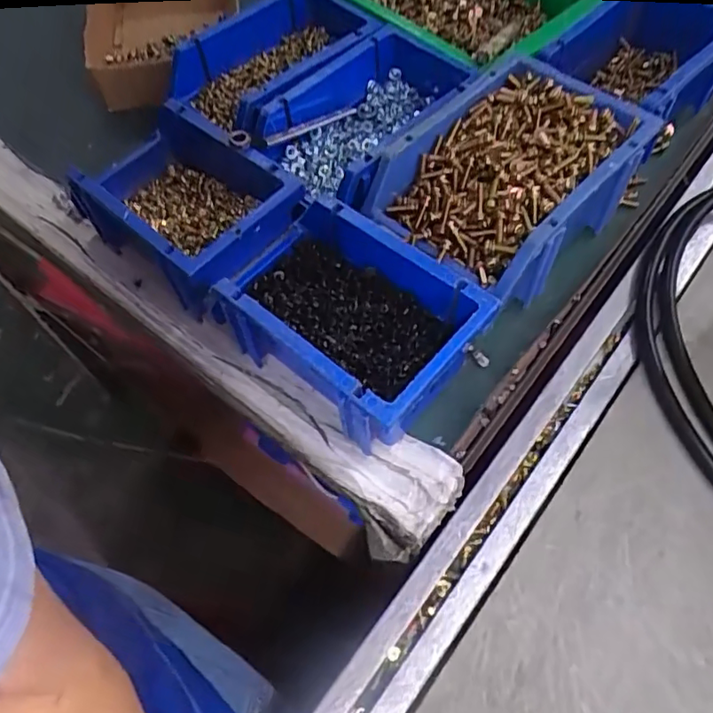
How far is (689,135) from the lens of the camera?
478 millimetres

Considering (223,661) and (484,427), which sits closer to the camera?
(484,427)

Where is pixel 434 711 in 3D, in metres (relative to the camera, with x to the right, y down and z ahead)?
(0.043, 0.193, 0.311)

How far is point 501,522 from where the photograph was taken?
358 mm

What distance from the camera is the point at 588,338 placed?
1.349 ft

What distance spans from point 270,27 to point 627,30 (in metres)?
0.304

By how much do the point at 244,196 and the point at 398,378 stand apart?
192 mm

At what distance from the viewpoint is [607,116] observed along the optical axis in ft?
1.255

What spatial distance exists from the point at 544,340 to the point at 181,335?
25.0cm

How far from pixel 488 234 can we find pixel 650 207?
175mm

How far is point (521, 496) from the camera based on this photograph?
0.366 m

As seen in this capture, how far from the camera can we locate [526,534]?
0.353 metres

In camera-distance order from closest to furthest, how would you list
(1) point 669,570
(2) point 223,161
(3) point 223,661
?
(1) point 669,570 → (2) point 223,161 → (3) point 223,661

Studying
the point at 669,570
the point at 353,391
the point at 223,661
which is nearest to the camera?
the point at 353,391

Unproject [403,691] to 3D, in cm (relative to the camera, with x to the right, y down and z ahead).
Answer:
(2.6, 18.5, 31.8)

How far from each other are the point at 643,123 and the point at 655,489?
23.7 cm

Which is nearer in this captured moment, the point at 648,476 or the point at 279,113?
the point at 648,476

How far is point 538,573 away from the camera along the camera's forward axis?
34.1 centimetres

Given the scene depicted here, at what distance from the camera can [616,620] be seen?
32.5 cm

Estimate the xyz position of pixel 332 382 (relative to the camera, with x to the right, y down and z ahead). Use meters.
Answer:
(-0.012, 0.014, 0.303)

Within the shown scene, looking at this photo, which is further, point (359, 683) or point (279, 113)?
point (279, 113)

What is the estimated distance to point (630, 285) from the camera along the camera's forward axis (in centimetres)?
42.9

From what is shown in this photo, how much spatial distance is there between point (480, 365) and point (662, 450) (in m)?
0.130
